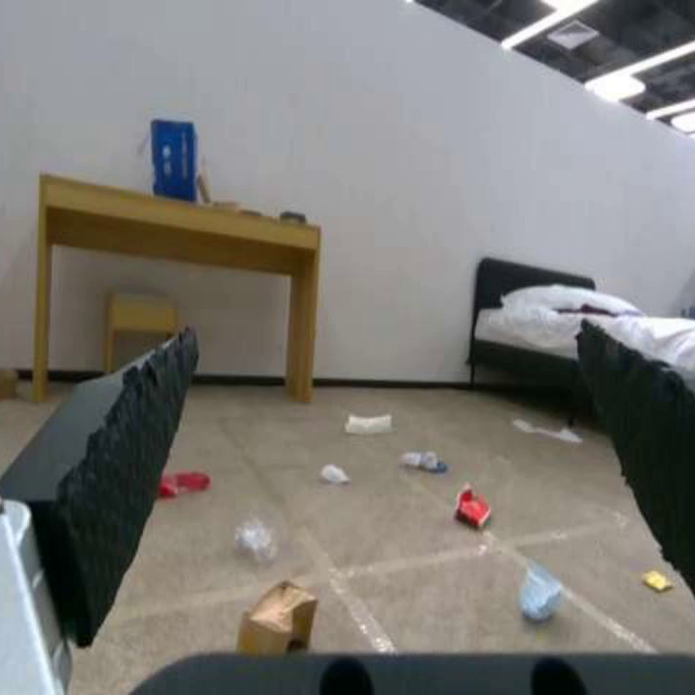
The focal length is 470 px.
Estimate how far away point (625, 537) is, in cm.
151.1
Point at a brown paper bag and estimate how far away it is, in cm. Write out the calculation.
Position in the image: (275, 628)
Edge pixels: (244, 613), (311, 626)
Apparent size = √((311 − 244)² + (626 − 613)²) = 68 px
Physical size ≈ 12.5 cm
Distance = focal length × physical size / apparent size = 470 × 12.5 / 68 = 86.4 cm
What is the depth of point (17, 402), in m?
2.148
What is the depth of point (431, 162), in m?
3.534
